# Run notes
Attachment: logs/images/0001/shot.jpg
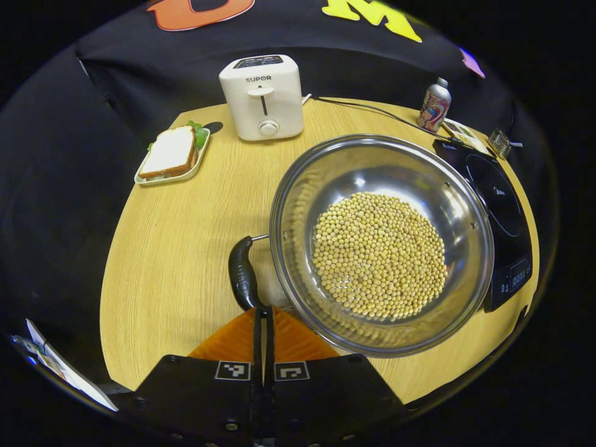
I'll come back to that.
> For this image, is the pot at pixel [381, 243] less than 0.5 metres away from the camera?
Yes.
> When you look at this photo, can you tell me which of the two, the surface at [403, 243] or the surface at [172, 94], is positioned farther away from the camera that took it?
surface at [172, 94]
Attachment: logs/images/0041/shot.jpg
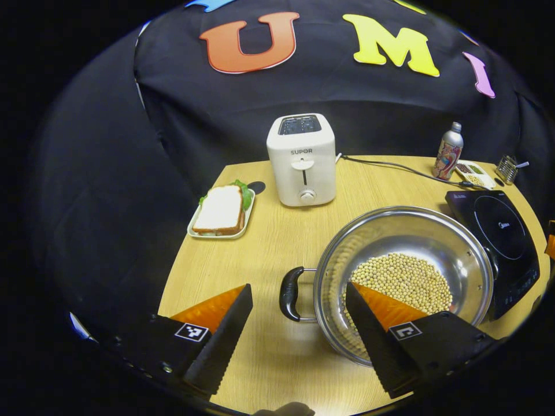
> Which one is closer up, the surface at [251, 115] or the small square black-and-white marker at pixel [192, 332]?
small square black-and-white marker at pixel [192, 332]
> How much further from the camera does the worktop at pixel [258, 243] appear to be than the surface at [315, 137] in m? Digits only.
0.045
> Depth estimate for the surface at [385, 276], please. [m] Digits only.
0.229
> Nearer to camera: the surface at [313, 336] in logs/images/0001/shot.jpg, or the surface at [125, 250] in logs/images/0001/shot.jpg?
surface at [313, 336] in logs/images/0001/shot.jpg
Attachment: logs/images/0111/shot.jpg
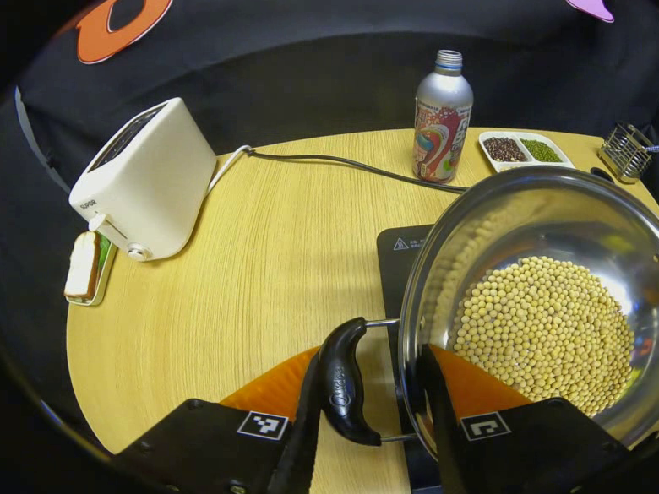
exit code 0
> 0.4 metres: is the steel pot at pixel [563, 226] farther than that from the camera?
No.
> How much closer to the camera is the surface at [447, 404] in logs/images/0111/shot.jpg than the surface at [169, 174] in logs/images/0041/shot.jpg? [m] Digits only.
0.510
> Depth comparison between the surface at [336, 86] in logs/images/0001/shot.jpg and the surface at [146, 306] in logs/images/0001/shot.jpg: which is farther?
surface at [336, 86] in logs/images/0001/shot.jpg
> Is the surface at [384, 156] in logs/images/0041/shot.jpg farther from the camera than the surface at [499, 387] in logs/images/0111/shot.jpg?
Yes.
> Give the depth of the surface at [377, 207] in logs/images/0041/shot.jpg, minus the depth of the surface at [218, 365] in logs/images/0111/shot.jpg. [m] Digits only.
0.101
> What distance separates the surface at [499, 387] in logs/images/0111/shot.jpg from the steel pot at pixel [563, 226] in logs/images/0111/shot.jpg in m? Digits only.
0.177
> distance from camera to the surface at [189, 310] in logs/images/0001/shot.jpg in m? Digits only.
0.191
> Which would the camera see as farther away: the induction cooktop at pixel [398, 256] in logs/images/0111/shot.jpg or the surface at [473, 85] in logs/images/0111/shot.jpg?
surface at [473, 85] in logs/images/0111/shot.jpg
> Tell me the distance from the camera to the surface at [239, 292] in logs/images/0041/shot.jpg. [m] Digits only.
0.130
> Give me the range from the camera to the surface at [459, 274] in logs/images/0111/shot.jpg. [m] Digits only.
0.172
